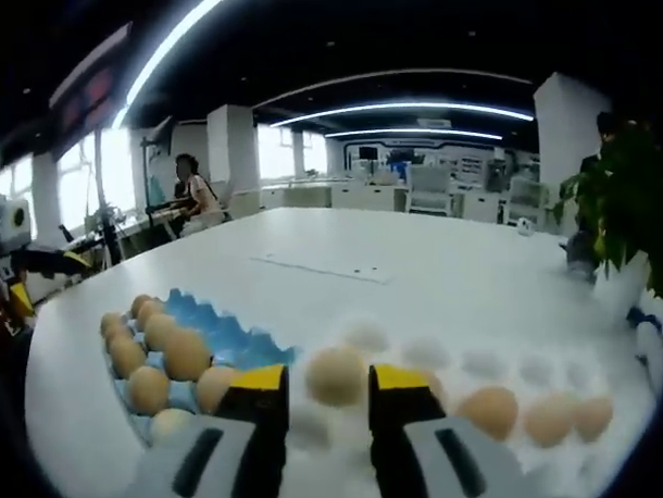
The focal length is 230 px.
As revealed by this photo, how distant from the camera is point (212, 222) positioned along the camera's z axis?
6.552 ft

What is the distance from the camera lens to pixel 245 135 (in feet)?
12.620

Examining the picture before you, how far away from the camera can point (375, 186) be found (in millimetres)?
2436

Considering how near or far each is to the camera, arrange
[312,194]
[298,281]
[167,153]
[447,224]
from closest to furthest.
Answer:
[298,281] → [447,224] → [167,153] → [312,194]

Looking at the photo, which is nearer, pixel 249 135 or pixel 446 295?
pixel 446 295

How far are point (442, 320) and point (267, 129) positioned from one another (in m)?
5.928

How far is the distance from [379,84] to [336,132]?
2.730 m

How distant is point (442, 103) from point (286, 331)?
4942 millimetres

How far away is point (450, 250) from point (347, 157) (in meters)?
6.348

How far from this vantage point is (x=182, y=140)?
363.2 centimetres

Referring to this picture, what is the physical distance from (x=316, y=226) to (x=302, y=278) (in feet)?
1.169

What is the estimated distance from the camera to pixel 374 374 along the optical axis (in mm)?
92

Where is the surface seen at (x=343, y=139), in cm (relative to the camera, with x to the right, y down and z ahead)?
(36.3, -315.4, 604.8)

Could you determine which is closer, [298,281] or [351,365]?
[351,365]

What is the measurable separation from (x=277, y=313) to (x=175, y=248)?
522mm

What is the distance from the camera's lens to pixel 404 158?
494.6 centimetres

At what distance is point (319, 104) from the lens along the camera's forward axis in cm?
439.5

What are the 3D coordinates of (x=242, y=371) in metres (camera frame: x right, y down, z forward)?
(-0.068, 0.093, 0.147)

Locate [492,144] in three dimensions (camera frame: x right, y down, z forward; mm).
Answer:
(4576, -3054, 4795)

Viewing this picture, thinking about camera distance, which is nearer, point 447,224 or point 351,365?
point 351,365

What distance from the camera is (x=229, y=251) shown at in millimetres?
517

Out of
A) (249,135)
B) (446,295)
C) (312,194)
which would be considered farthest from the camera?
(249,135)

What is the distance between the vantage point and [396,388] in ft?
0.253
